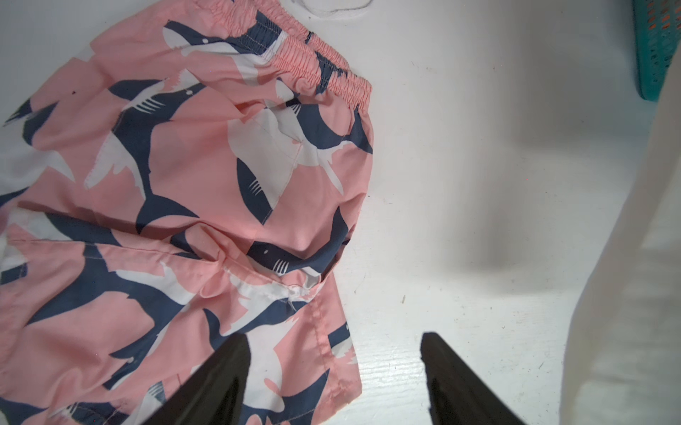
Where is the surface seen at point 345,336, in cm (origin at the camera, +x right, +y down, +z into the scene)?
(0.7, 10.3, 20.5)

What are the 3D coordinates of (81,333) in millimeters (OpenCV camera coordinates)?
(-161, 74, 150)

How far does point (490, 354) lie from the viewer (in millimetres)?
258

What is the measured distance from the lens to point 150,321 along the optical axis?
6.40 inches

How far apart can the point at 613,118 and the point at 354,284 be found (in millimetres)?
430

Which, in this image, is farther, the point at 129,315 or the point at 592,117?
the point at 592,117

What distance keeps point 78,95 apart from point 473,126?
0.344m

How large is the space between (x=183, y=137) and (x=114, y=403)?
18.5 cm

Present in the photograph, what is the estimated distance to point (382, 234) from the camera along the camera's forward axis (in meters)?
0.238

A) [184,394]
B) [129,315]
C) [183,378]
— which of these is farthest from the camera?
[183,378]

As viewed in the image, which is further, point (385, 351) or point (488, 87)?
point (488, 87)

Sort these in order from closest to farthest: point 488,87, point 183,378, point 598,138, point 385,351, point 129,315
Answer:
1. point 129,315
2. point 183,378
3. point 385,351
4. point 488,87
5. point 598,138

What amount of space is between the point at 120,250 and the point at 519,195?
0.385 meters

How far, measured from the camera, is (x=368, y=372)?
0.225m

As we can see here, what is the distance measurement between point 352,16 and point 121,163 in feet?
0.797

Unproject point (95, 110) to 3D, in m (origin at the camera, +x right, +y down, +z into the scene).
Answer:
(-0.144, -0.055, 0.142)

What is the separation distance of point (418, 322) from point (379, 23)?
0.970 ft

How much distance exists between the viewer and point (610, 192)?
322 mm

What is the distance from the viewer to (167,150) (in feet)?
0.543

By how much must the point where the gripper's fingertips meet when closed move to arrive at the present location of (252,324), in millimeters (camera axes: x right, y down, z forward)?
(-57, 23, 65)

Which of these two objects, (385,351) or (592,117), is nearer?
(385,351)

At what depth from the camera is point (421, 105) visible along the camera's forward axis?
26.0cm

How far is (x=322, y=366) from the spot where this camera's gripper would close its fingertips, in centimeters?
12.0

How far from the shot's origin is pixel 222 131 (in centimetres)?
16.5

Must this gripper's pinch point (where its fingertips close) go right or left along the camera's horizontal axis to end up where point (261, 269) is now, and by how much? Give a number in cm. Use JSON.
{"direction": "left", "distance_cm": 5.5}

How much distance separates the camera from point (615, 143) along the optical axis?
332mm

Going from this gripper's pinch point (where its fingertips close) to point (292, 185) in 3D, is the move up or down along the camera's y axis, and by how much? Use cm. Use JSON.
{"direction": "up", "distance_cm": 6.7}
